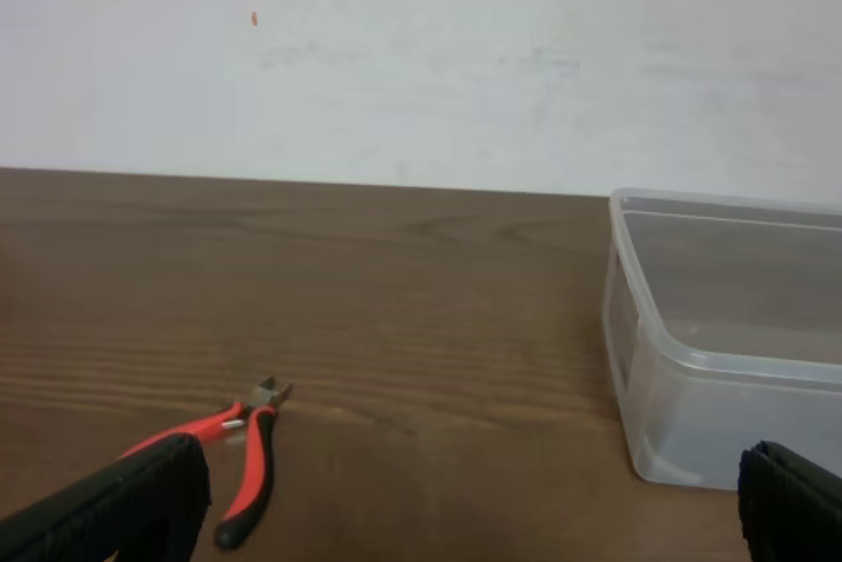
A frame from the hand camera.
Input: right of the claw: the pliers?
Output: no
